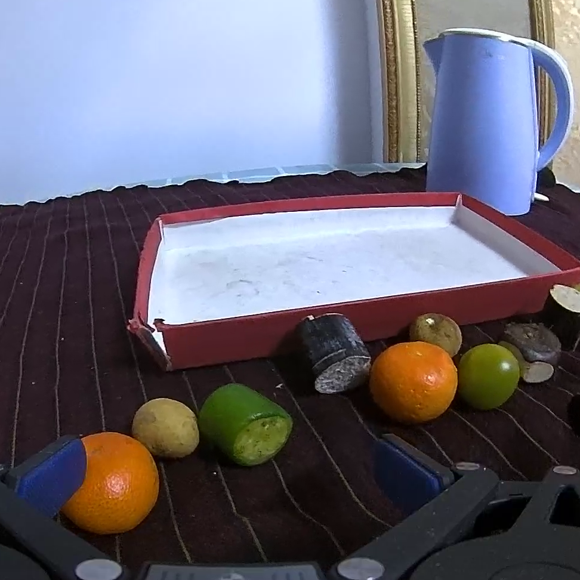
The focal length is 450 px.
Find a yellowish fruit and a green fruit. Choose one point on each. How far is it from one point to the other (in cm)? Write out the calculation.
Yellowish fruit: pixel (163, 423), depth ≈ 18.5 cm
Green fruit: pixel (489, 369), depth ≈ 19.1 cm
Offset across the image ≈ 15.5 cm
Depth offset = 19.1 - 18.5 = 0.6 cm
Distance = √(offset across the image² + depth offset²) = √(15.5² + 0.6²) = 15.5 cm
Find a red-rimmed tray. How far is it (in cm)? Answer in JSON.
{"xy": [227, 283], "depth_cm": 33.6}
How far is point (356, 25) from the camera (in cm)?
74.2
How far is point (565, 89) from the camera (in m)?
0.38
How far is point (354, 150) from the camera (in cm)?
89.1
